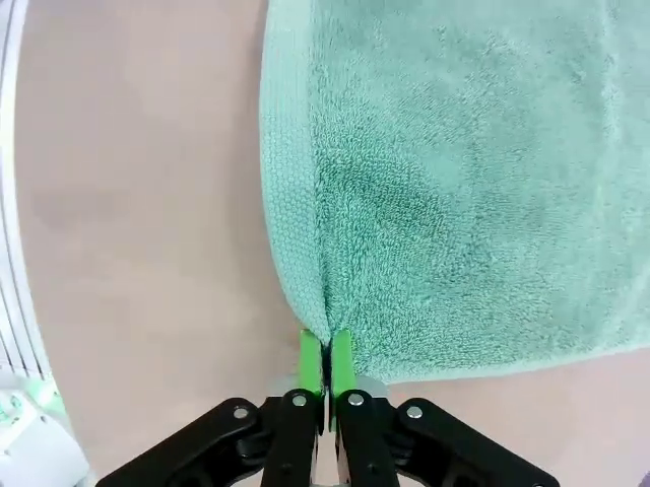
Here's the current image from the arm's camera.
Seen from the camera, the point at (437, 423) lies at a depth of 9 cm.
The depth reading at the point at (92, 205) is 15 cm.
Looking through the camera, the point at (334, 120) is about 14 cm away.
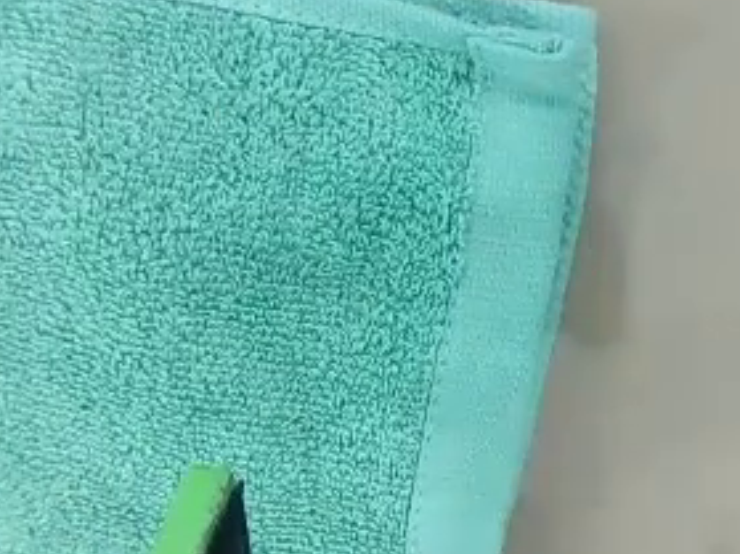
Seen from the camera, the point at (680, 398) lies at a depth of 18 cm.
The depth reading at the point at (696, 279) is 17 cm.
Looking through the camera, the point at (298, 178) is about 17 cm away.
